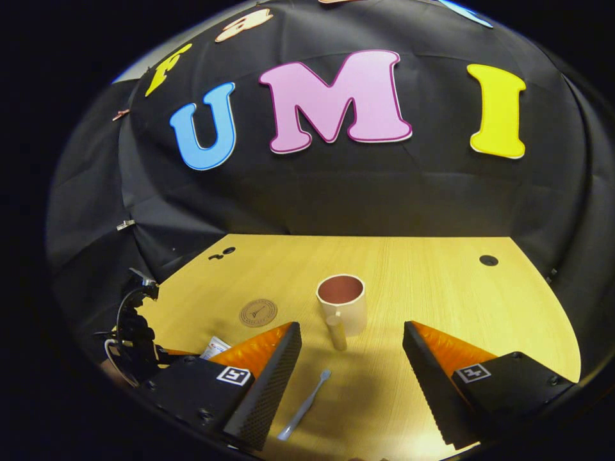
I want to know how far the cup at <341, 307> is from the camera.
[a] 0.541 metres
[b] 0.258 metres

[b] 0.258 metres

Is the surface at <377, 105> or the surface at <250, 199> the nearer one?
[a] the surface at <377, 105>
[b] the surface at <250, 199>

[a] the surface at <377, 105>

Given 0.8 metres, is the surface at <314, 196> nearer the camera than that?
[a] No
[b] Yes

[b] Yes

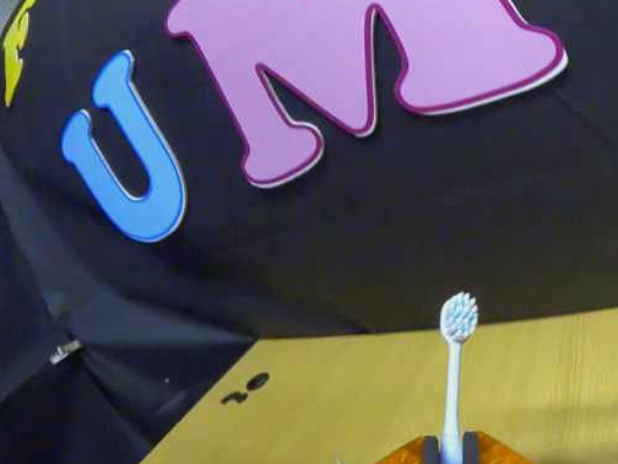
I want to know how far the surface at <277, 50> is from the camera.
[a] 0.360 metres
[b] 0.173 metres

[a] 0.360 metres

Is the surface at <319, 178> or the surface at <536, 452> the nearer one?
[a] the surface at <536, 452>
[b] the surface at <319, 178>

[a] the surface at <536, 452>

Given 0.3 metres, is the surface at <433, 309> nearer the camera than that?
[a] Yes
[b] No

[b] No

